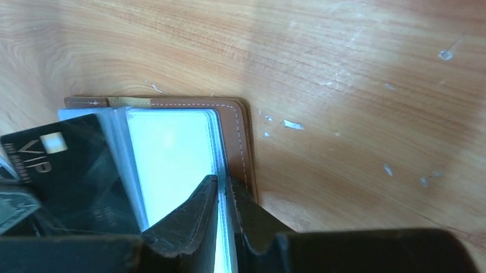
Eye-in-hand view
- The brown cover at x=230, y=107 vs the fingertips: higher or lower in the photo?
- higher
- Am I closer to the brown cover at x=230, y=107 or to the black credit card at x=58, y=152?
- the brown cover
